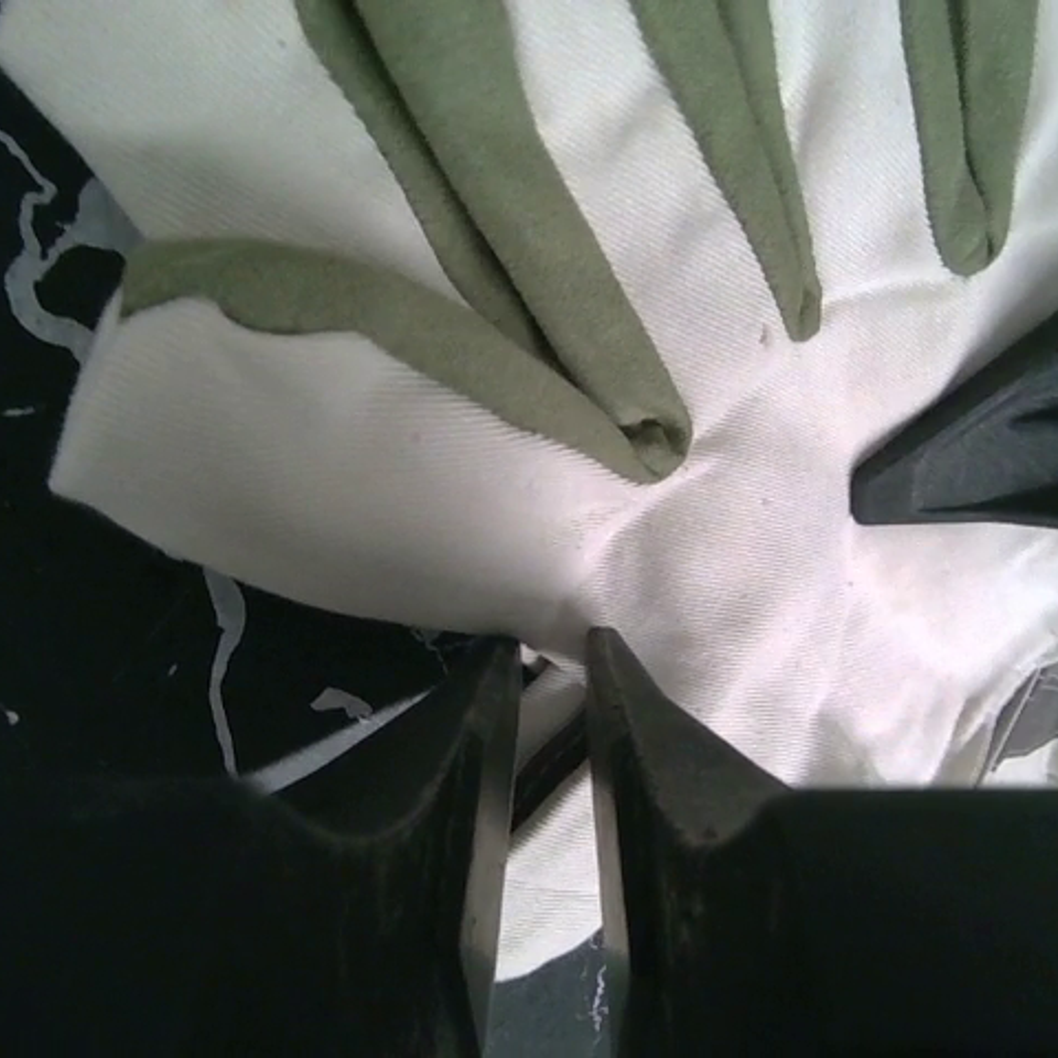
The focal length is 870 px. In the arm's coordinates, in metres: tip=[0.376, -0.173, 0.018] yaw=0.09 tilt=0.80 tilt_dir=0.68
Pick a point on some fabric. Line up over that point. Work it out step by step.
Fabric: at (314, 463)
Spot straight below the gripper: (549, 645)
Error right in the image ~ -0.041 m
Error up in the image ~ 0.046 m
Image right, in the arm's axes = (cos(yaw), sin(yaw)) = (cos(0.09), sin(0.09)) = (0.996, 0.090)
Image up, in the arm's axes = (-sin(yaw), cos(yaw)) = (-0.090, 0.996)
Move = error right * image right + error up * image up = -0.041 * (0.996, 0.090) + 0.046 * (-0.090, 0.996) = (-0.045, 0.042) m
Target = tip + move = (0.376, -0.173) + (-0.045, 0.042) = (0.331, -0.131) m
Length of the move = sqrt((-0.045)**2 + 0.042**2) = 0.062 m
Already lined up (within 0.02 m)? 0.062 >= 0.02, so no
